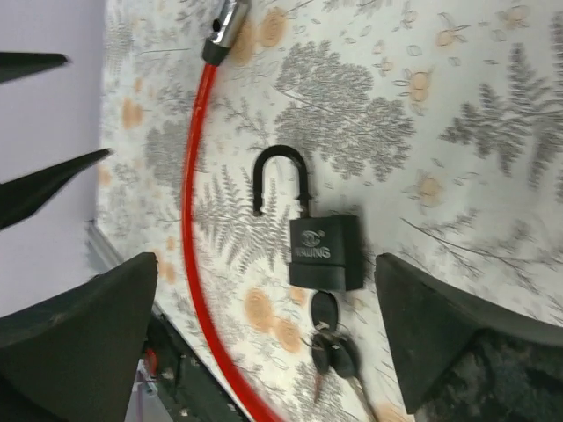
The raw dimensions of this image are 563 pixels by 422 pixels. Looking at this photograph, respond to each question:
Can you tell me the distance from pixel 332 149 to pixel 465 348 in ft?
0.65

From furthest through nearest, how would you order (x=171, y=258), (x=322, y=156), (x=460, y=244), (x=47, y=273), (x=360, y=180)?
(x=47, y=273), (x=171, y=258), (x=322, y=156), (x=360, y=180), (x=460, y=244)

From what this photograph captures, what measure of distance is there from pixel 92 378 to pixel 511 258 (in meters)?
0.19

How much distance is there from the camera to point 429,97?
8.41 inches

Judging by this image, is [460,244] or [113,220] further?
[113,220]

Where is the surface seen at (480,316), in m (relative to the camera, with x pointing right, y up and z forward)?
(0.045, -0.024, 0.088)

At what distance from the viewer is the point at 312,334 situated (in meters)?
0.29

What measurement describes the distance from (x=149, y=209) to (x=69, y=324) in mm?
440

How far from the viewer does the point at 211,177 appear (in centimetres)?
38.3

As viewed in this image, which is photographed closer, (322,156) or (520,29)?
(520,29)

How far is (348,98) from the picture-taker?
254 millimetres

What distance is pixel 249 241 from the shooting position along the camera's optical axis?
0.34 meters

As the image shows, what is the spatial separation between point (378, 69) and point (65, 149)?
61.1 cm

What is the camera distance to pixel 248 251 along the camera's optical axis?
1.136 feet

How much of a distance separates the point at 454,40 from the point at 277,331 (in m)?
0.25

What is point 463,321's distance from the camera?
0.277ft

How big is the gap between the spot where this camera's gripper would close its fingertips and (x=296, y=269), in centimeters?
11.9

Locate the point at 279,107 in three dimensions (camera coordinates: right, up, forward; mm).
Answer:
(-2, 82, 303)

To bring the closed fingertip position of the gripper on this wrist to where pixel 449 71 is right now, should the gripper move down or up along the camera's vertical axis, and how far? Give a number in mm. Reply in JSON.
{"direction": "up", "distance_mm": 94}

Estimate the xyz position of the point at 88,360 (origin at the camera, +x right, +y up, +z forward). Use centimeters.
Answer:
(-4.8, -3.7, 9.1)

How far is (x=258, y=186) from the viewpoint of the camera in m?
0.31

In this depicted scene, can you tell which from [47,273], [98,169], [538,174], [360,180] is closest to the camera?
[538,174]

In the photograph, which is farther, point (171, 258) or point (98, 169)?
point (98, 169)

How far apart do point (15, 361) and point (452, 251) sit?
202 millimetres

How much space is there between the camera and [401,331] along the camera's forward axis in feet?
0.40

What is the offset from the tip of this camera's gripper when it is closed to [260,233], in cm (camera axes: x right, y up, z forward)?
(-1.2, 0.0, 18.2)

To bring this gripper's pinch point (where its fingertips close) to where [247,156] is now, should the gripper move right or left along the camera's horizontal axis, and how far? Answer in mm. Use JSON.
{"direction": "left", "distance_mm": 24}
